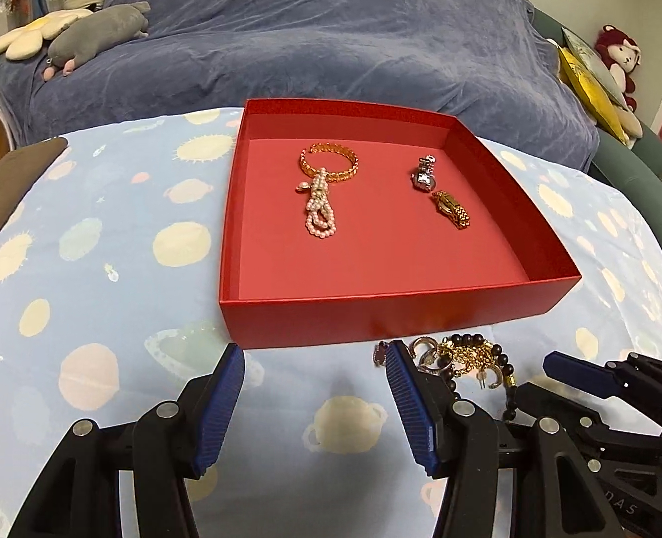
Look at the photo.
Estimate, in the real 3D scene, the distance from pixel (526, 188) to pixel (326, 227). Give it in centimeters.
29.4 cm
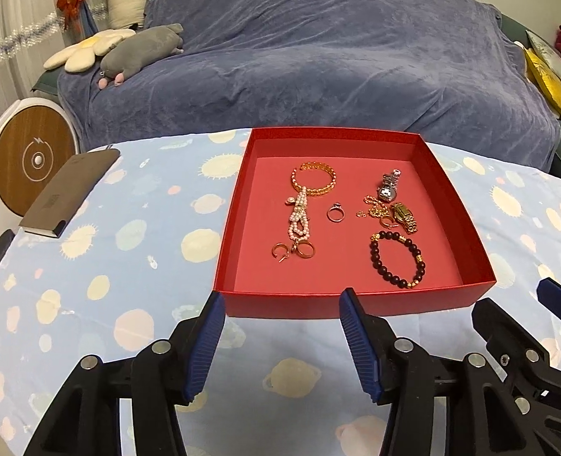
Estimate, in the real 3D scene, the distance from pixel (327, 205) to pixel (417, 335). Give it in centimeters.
17.4 cm
